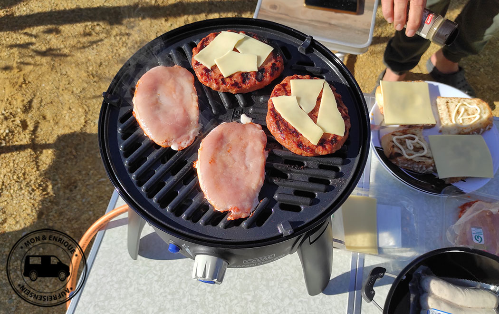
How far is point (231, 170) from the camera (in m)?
0.396
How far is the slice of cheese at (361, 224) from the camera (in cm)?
54.0
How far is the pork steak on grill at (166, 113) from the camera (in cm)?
42.0
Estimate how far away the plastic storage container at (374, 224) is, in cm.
54.8
